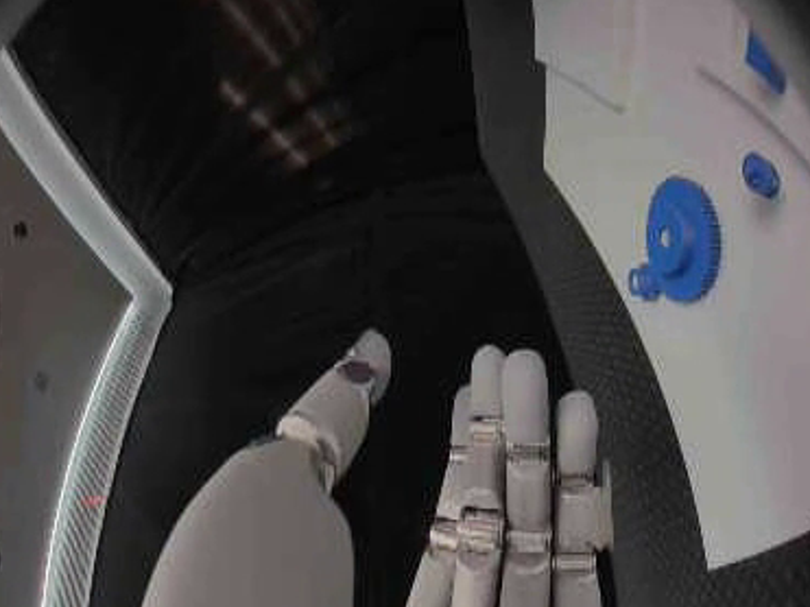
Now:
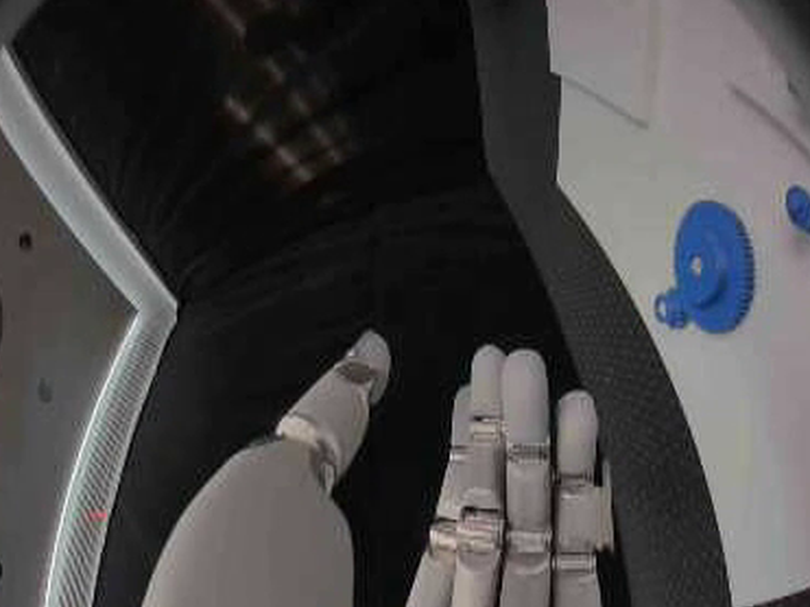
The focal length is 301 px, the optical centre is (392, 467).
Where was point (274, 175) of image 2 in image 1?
[269, 159]
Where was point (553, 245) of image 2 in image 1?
[540, 228]
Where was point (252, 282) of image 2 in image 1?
[247, 266]
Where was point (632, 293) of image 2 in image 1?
[610, 270]
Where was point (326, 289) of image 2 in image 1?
[321, 272]
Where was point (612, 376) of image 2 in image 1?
[594, 353]
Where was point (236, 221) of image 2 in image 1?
[232, 205]
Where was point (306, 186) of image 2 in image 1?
[302, 170]
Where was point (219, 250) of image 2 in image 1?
[215, 234]
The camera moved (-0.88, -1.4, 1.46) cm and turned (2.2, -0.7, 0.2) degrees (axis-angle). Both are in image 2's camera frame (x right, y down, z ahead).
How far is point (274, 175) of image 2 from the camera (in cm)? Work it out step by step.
In image 1: (269, 159)
Lens distortion: too large to triangulate
Depth by eye ≈ 98.5 cm
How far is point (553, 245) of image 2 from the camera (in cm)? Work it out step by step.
In image 1: (540, 228)
Lens distortion: too large to triangulate
Depth by eye ≈ 33.5 cm
